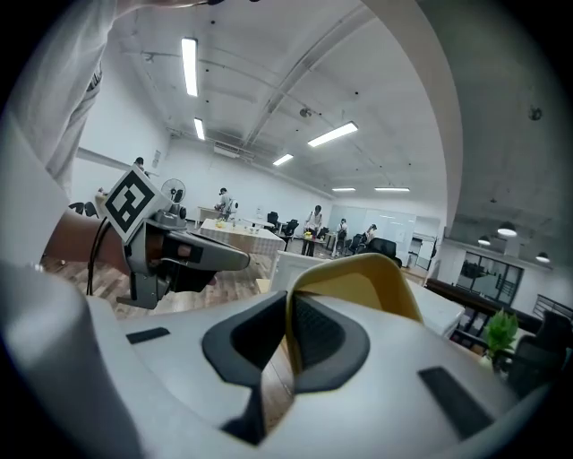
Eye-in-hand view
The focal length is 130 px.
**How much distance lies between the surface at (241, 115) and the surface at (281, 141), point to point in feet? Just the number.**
5.1

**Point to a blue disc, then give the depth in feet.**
Not found

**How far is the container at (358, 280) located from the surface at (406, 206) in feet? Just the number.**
18.9

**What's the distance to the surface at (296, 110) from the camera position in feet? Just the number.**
8.3

